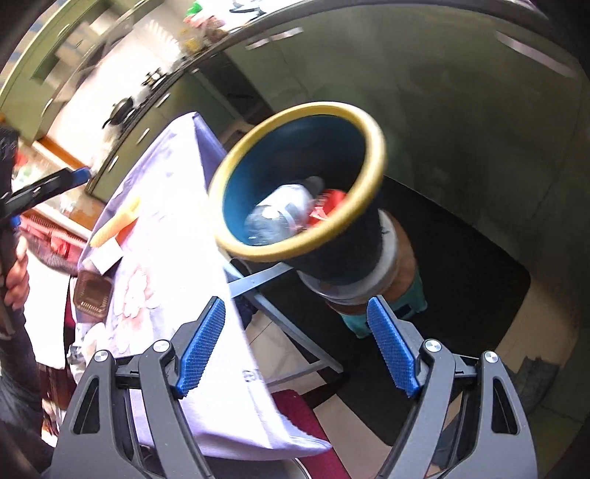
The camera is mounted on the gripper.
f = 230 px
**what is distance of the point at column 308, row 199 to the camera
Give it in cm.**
about 32.1 cm

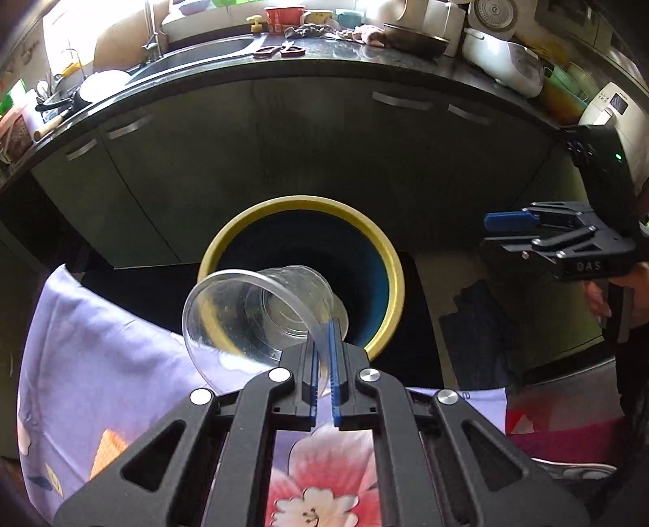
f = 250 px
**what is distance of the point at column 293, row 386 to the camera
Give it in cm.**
about 7.8 cm

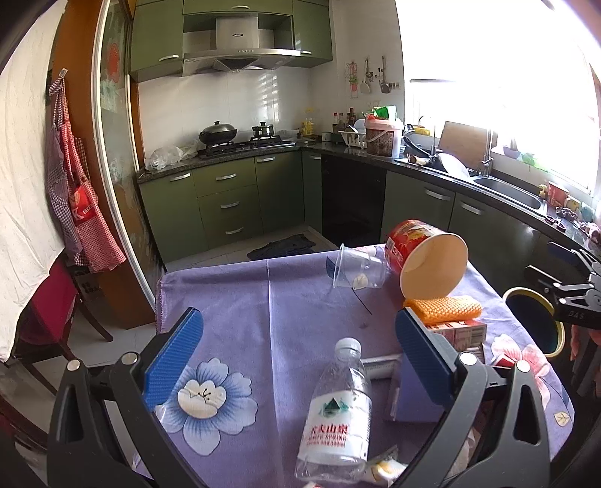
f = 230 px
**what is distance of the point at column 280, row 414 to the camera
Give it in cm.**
about 21.0 cm

